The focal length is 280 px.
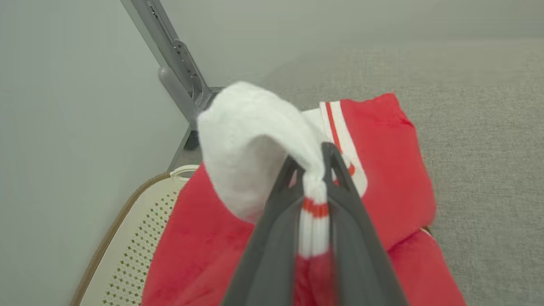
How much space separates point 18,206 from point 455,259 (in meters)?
0.507

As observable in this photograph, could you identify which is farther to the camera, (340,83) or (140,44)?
(140,44)

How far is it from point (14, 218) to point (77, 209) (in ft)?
0.299

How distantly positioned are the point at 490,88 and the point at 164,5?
0.701 m

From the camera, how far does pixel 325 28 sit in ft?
2.035

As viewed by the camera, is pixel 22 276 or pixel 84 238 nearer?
pixel 22 276

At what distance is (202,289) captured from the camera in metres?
0.157

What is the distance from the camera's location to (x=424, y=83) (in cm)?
27.3

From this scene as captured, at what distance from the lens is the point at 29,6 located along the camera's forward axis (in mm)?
386

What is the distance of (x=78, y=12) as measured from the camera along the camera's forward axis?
17.87 inches

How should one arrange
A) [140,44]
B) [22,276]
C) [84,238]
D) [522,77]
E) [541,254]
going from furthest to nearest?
[140,44]
[84,238]
[22,276]
[522,77]
[541,254]

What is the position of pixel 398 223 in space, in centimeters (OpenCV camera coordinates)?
(7.2, 4.0, 15.4)

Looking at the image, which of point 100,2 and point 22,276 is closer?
point 22,276

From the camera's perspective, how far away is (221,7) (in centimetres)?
64.4

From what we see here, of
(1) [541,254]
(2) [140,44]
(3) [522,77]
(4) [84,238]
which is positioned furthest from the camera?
(2) [140,44]

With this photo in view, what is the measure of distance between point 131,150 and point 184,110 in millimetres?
191

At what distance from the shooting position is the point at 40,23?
1.324ft

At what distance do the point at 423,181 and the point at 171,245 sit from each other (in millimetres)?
161

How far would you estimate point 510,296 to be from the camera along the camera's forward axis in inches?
5.92

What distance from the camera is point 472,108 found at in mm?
235

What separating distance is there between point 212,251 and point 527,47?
0.387 meters

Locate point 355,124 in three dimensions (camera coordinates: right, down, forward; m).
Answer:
(0.057, -0.019, 0.185)

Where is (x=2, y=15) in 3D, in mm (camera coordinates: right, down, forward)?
(-342, -174, 358)
